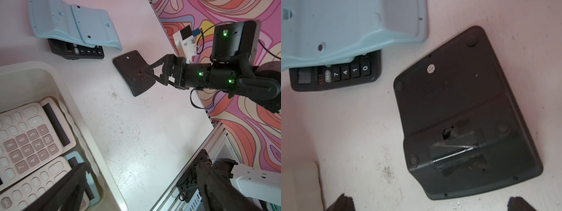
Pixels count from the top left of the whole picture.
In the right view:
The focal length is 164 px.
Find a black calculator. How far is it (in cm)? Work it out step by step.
Location: (463, 119)
Opposite edges: (402, 144), (514, 97)
Apparent size = sqrt((514 - 402)^2 + (144 - 97)^2) = 121 px
True size ≈ 11.5 cm
Distance from the camera = focal length * true size / apparent size = 164 * 11.5 / 121 = 15.6 cm
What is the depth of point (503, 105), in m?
0.133
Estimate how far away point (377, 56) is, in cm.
22.3
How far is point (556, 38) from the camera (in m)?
0.143
